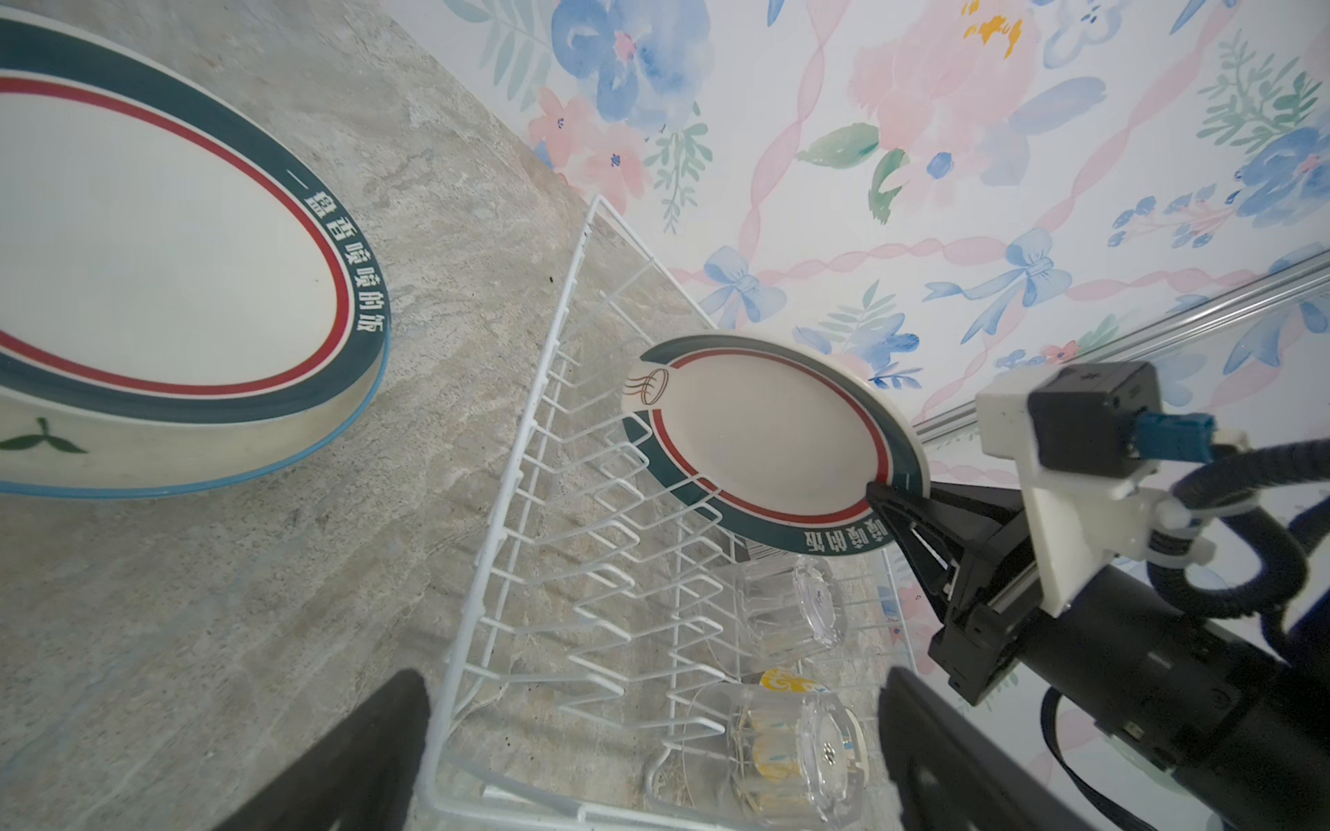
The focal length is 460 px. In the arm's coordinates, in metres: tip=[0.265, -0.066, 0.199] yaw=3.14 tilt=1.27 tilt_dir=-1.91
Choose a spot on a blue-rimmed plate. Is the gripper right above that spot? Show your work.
Blue-rimmed plate: pixel (759, 431)
Spot straight below the gripper: (324, 760)
Offset right in the image ≈ 0.151 m
Offset up in the image ≈ 0.166 m
Image right, in the arm's axes = (cos(yaw), sin(yaw)) = (cos(3.14), sin(3.14)) = (-1.000, 0.002)
Image up, in the arm's axes = (-sin(yaw), cos(yaw)) = (-0.002, -1.000)
Move = offset right · image right + offset up · image up = 0.151 · (-1.000, 0.002) + 0.166 · (-0.002, -1.000) = (-0.151, -0.166) m
New position = tip + move = (0.265, -0.066) + (-0.151, -0.166) = (0.114, -0.232) m
Length of the move = √((-0.151)² + (-0.166)²) = 0.224 m
Lined up (within 0.02 m)? 0.224 ≥ 0.02, so no
